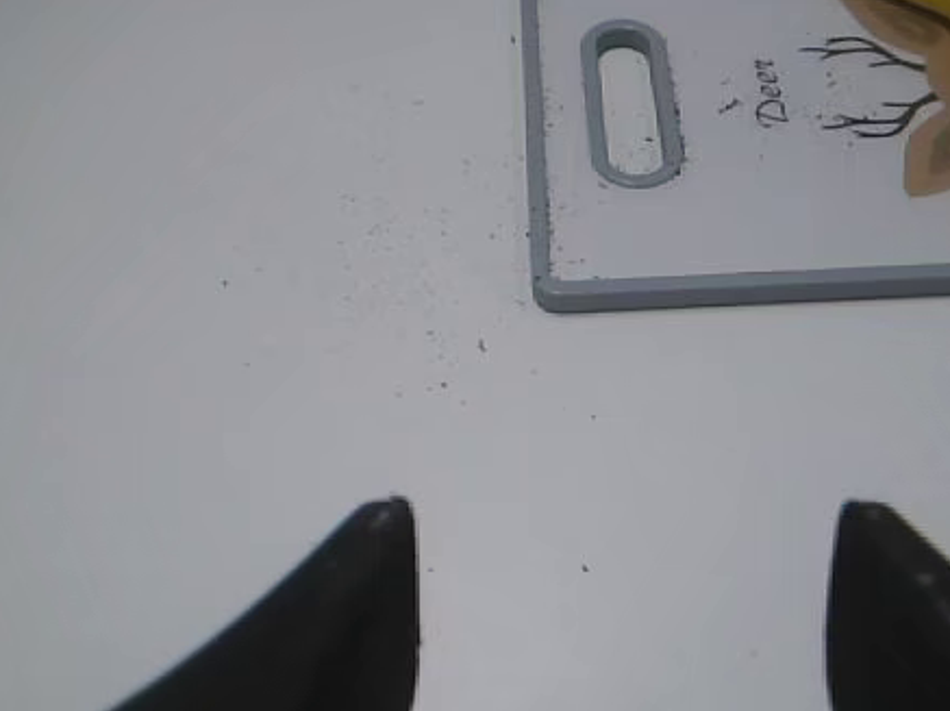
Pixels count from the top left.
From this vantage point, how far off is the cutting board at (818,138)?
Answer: 47.5 centimeters
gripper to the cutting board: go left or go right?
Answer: Right
